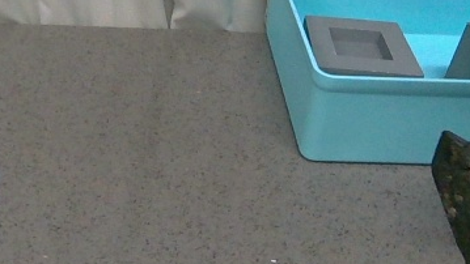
<question>what's the side-to-side gap from the fingers to the box located at (347, 118)
[centimeters] Leave out the unit. Positive means right.</question>
<answer>14.7</answer>
<question>how far do I still have to push forward to be even with the box located at (347, 118)
[centimeters] Leave out the unit.</question>
<answer>27.0</answer>
